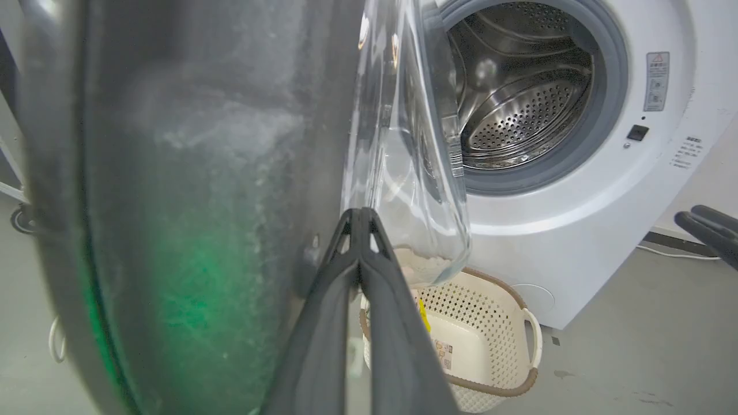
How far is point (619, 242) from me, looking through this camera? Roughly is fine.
about 47 centimetres
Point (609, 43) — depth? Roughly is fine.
about 35 centimetres
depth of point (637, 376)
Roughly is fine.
about 57 centimetres
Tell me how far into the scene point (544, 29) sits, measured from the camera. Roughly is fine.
about 60 centimetres
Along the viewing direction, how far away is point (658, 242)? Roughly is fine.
about 95 centimetres
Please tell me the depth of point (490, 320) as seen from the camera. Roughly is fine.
about 60 centimetres
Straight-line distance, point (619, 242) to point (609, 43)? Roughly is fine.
about 33 centimetres
